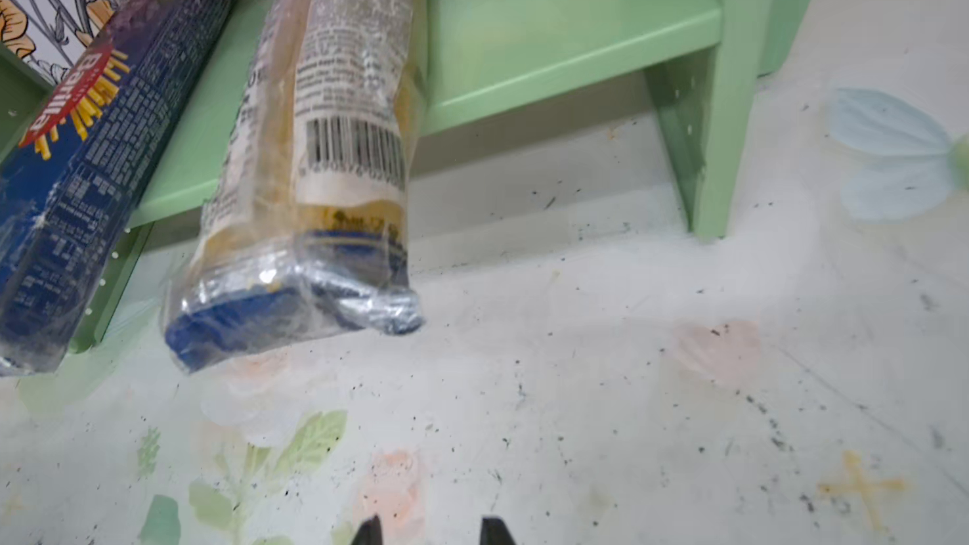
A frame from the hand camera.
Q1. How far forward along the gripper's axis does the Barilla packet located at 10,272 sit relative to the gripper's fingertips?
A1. About 9.6 cm along the axis.

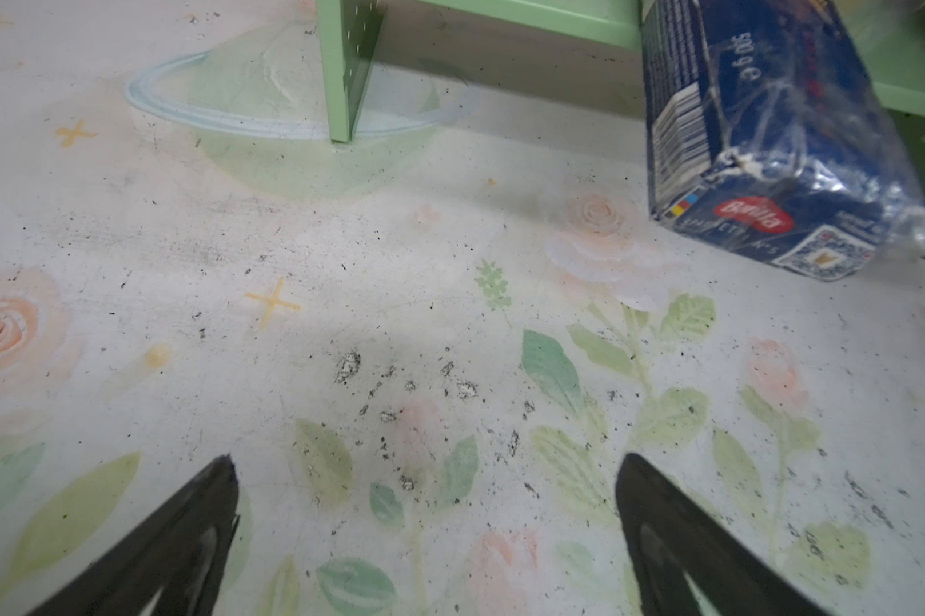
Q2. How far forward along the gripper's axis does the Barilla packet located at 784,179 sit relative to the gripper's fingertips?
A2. About 5.0 cm along the axis.

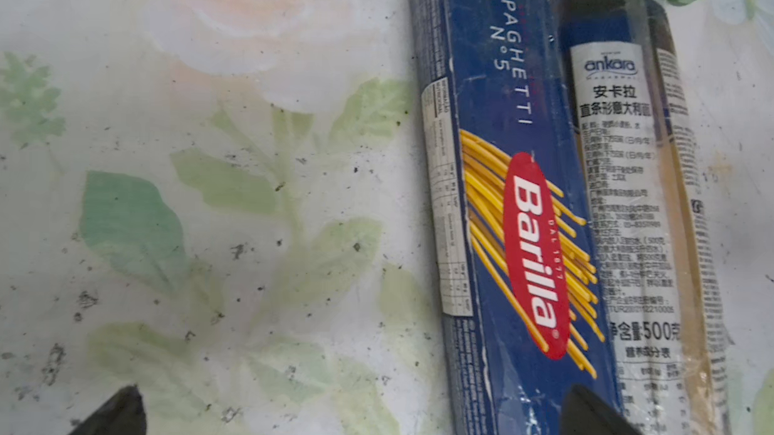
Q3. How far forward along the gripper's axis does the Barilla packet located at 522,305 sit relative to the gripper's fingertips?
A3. About 7.3 cm along the axis.

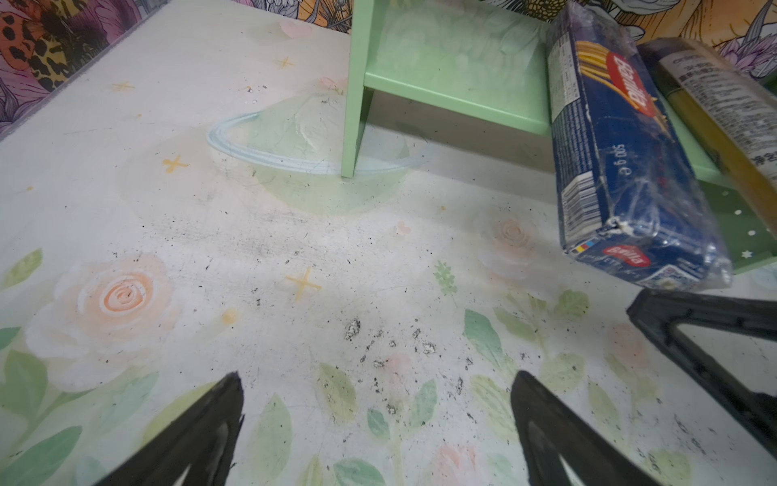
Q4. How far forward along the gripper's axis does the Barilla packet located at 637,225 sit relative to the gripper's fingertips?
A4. About 6.0 cm along the axis.

